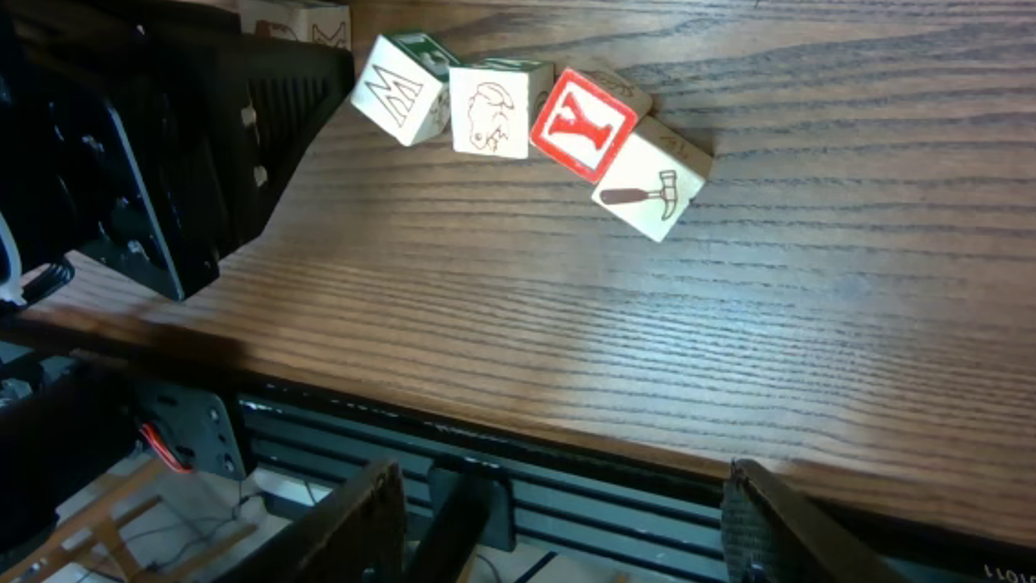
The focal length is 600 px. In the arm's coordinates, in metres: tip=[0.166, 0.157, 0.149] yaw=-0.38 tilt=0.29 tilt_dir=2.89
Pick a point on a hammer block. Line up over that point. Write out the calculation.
Hammer block: pixel (653, 181)
Spot straight below the gripper: (669, 213)
Gap right in the image ≈ -0.006 m
Gap up in the image ≈ 0.010 m
Image right, in the arm's axes = (cos(yaw), sin(yaw)) = (cos(-0.38), sin(-0.38)) = (0.929, -0.371)
Image up, in the arm's axes = (-sin(yaw), cos(yaw)) = (0.371, 0.929)
Move = gap right × image right + gap up × image up = -0.006 × (0.929, -0.371) + 0.010 × (0.371, 0.929) = (-0.002, 0.012) m
New position = tip + move = (0.166, 0.157) + (-0.002, 0.012) = (0.164, 0.169) m
Distance to move = √((-0.002)² + 0.012²) = 0.012 m
Lined up to begin with (within 0.02 m)? 0.012 < 0.02, so yes
